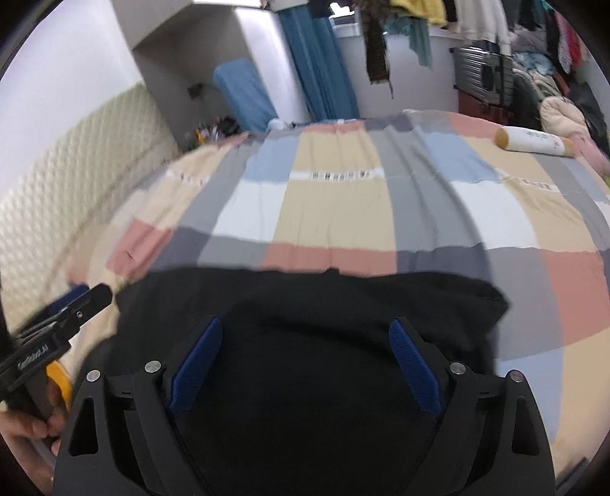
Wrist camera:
depth of the spot at pixel (318, 109)

170.6 cm.

What is the Euclidean distance between the spot at pixel (131, 245) and the spot at pixel (269, 157)?

46.0 cm.

Locate the checked patchwork bed and estimate the distance from the camera (centimeters).

(343, 206), 42.1 cm

